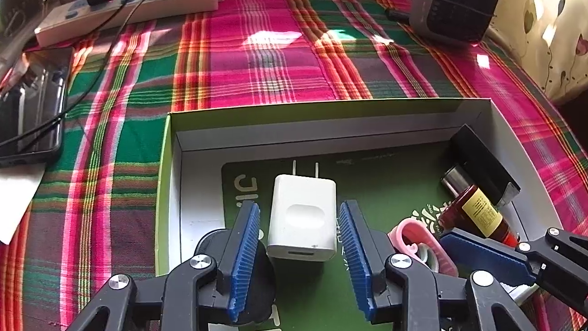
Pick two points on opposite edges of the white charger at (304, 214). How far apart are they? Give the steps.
True span ≈ 4.2 cm
Opposite edges: (300, 260), (308, 177)
Span in the image = √((308 - 300)² + (260 - 177)²) = 83 px
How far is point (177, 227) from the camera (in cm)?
13.0
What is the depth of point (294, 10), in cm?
31.3
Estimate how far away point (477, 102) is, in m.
0.19
